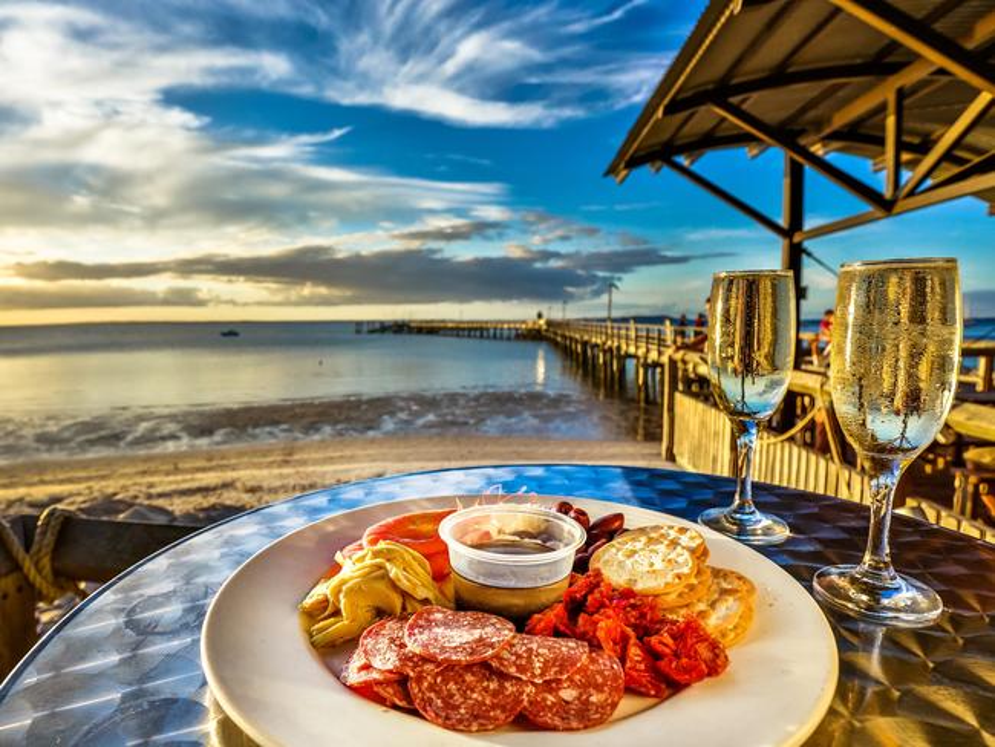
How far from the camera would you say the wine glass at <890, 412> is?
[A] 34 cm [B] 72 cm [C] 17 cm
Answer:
A
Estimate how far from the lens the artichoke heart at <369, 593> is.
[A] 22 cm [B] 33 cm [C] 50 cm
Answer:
B
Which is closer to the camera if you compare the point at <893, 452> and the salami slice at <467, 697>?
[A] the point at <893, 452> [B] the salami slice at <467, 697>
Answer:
B
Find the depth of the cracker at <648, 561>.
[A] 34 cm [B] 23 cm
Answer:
A
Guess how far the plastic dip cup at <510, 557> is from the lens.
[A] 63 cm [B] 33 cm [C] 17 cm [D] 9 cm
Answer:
B
